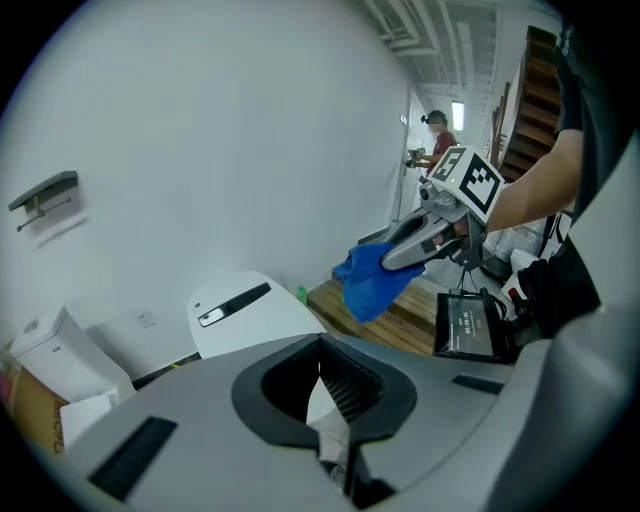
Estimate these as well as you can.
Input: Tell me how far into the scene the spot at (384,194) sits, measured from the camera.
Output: Around 1.577 m.
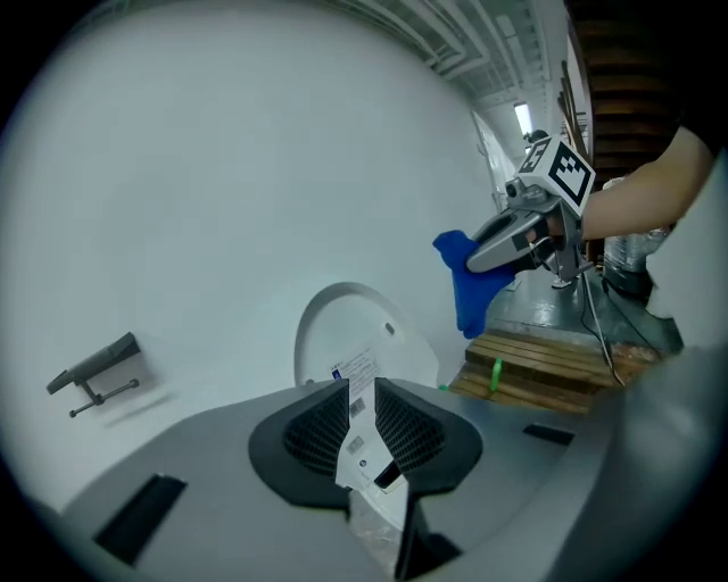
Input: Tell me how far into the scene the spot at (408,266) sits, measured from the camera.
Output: Around 0.664 m.
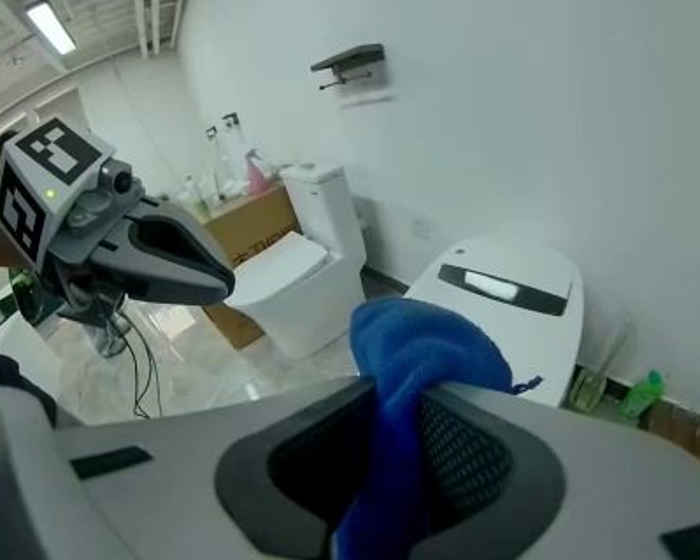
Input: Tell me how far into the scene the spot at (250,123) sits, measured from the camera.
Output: Around 1.866 m.
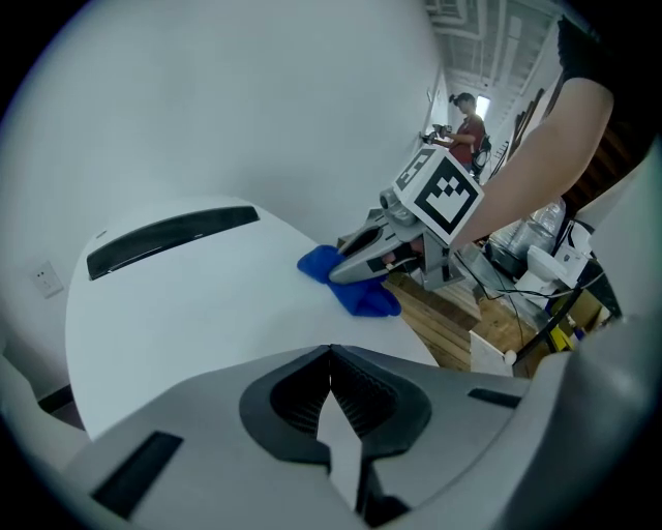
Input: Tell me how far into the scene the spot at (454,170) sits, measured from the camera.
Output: Around 0.101 m.
